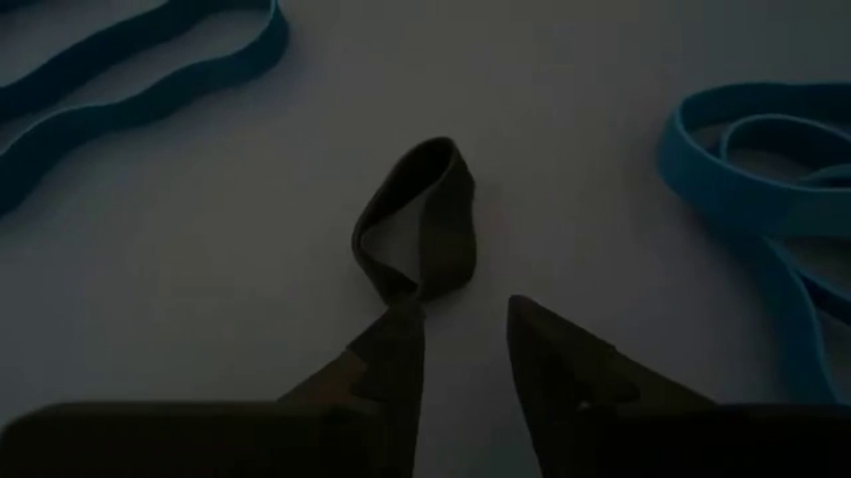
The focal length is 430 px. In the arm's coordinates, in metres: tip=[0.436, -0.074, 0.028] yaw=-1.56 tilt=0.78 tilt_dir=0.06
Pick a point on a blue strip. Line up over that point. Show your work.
Blue strip: at (72, 126)
Going straight down, the gripper lands at: (467, 335)
Offset right in the picture ≈ -0.144 m
Offset up in the picture ≈ 0.078 m
Picture right, in the arm's axes = (cos(yaw), sin(yaw)) = (cos(-1.56), sin(-1.56)) = (0.011, -1.000)
Picture up, in the arm's axes = (-sin(yaw), cos(yaw)) = (1.000, 0.011)
Move = offset right · picture right + offset up · picture up = -0.144 · (0.011, -1.000) + 0.078 · (1.000, 0.011) = (0.076, 0.145) m
Target = tip + move = (0.436, -0.074) + (0.076, 0.145) = (0.512, 0.071) m
Length of the move = √(0.076² + 0.145²) = 0.164 m
Lined up before moving (within 0.02 m)? 0.164 ≥ 0.02, so no
